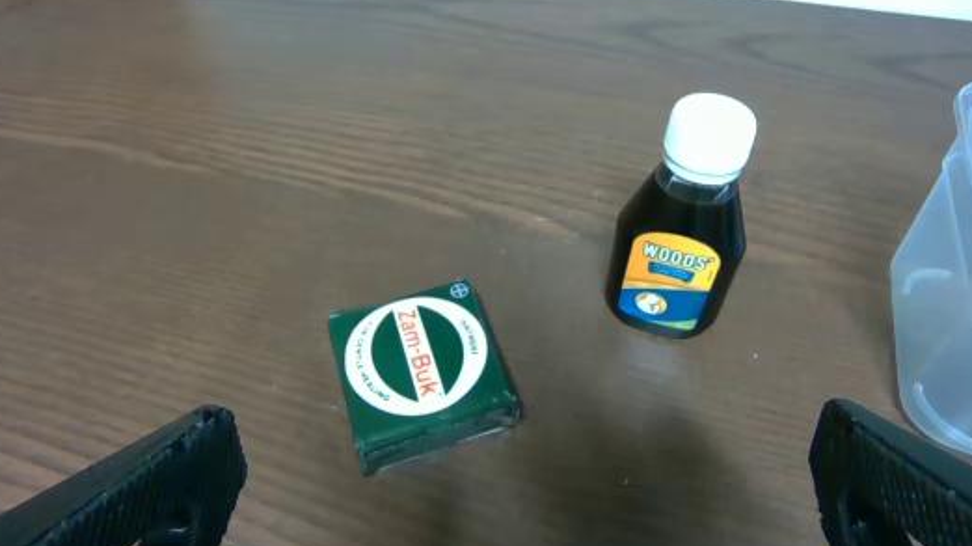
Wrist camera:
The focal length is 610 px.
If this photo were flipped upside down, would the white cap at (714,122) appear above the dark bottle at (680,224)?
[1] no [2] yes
1
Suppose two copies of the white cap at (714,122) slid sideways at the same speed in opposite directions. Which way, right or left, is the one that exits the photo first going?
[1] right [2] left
1
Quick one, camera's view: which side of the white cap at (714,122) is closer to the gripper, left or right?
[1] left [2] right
1
